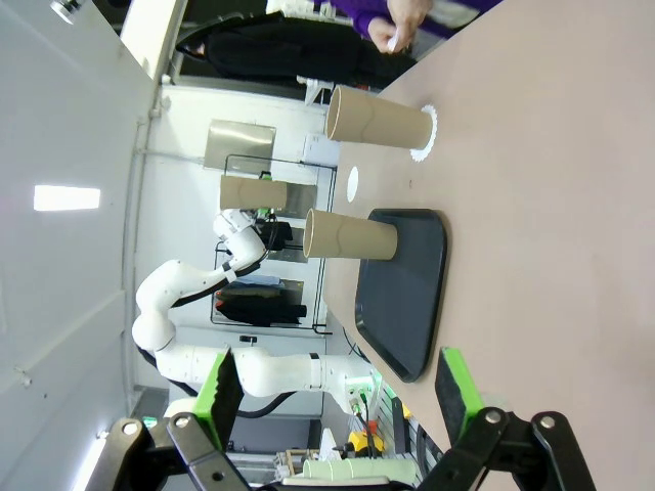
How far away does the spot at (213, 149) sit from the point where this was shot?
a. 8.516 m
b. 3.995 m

b

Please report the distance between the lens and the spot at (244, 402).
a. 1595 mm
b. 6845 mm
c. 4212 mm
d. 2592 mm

c

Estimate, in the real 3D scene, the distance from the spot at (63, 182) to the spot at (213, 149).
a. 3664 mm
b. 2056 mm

b

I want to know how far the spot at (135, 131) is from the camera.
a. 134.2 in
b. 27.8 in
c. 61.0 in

a

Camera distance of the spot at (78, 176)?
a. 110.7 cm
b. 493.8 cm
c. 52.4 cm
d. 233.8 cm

d

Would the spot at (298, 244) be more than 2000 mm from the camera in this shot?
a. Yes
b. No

a

